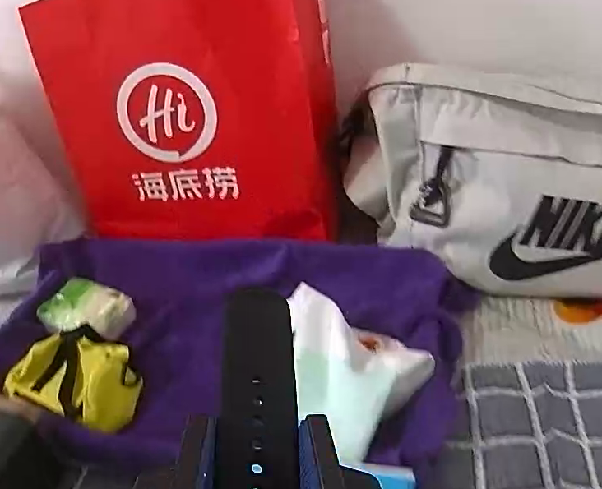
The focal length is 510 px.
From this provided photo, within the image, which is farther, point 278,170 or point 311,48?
point 278,170

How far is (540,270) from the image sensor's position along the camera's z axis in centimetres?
37.0

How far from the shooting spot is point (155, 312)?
1.323ft

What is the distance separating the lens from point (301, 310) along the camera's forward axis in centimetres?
32.3

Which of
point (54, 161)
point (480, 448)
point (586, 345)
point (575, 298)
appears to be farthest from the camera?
point (54, 161)

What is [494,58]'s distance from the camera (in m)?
0.43

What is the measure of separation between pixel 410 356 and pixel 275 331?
17.1 centimetres

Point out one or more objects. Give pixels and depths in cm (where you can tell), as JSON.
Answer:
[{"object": "towel", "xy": [215, 301]}, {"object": "black watch strap", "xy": [253, 482], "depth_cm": 9.7}]

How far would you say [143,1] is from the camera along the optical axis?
13.03 inches

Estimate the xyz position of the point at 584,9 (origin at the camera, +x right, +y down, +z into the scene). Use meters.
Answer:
(0.271, -0.229, 0.391)

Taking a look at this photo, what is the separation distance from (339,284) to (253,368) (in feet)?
0.93

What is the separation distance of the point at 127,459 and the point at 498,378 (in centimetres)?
25.1

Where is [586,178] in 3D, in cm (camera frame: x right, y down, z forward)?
(21.6, -5.5, 33.9)

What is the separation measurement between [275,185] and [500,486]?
276 millimetres

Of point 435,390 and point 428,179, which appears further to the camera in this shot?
point 428,179

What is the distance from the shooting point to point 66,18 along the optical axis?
0.34 metres

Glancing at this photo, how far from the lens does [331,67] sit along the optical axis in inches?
17.21

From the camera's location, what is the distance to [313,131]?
1.246 ft
